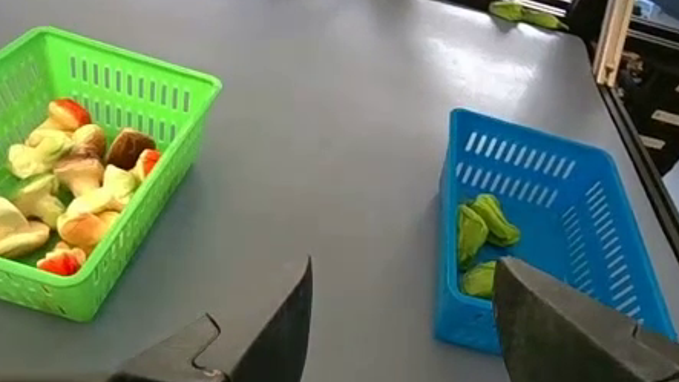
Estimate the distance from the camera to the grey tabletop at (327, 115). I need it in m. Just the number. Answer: 0.384
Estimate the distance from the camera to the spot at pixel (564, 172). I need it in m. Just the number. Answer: 0.337
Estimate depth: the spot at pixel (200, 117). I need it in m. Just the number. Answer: 0.264
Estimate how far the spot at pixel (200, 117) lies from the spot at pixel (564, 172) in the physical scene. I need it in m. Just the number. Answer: 0.241
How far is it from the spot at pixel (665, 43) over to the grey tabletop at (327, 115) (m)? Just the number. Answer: 0.486
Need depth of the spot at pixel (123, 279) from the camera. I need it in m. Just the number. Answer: 0.253
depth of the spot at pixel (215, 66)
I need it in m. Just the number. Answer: 0.398
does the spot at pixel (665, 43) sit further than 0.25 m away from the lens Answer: Yep
